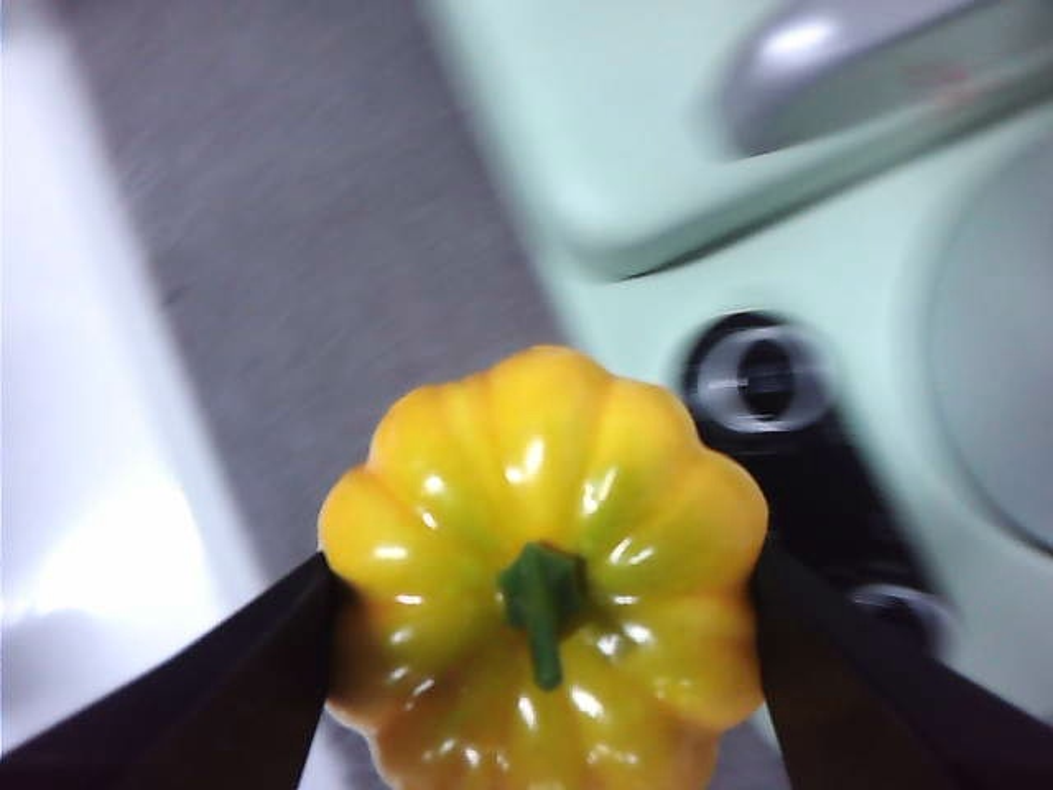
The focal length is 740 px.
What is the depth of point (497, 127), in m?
0.244
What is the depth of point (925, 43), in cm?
20.6
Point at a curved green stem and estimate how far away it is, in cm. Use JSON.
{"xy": [543, 591], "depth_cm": 10.9}
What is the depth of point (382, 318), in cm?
30.2
